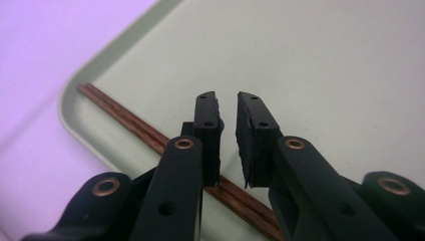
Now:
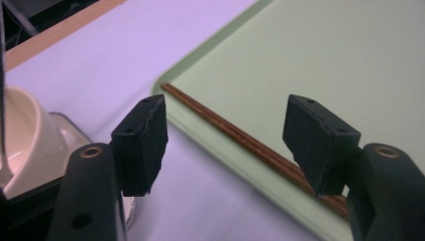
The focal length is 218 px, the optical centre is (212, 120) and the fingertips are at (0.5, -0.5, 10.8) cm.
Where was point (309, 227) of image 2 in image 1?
out of view
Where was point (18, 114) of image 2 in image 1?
out of view
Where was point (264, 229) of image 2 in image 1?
out of view
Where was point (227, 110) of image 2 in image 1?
[172, 121]
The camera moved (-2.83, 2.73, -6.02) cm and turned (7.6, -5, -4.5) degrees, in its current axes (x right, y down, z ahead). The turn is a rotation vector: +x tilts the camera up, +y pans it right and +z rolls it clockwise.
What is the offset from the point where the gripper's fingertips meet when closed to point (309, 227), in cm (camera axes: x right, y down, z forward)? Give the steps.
Match in image 1: out of view, so can't triangulate
Depth ≈ 13.7 cm
Right of the camera = (x - centre x) × depth / focal length = (309 - 212) × 13.7 / 218 = 6.1 cm
Down from the camera = (y - centre y) × depth / focal length = (227 - 120) × 13.7 / 218 = 6.7 cm
Offset = (right, down, depth) - fingertips = (6.1, 6.7, 13.7) - (0.5, -0.5, 10.8) = (5.6, 7.2, 2.9) cm
Between the fingers? no
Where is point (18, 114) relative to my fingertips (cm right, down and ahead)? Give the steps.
Match in image 1: out of view, so can't triangulate
Depth ≈ 17.3 cm
Right of the camera ≈ -15.6 cm
Down from the camera ≈ -0.5 cm
Offset = (right, down, depth) - fingertips = (-15.6, -0.5, 17.3) - (0.5, -0.5, 10.8) = (-16.1, 0.0, 6.5) cm
Between the fingers? no
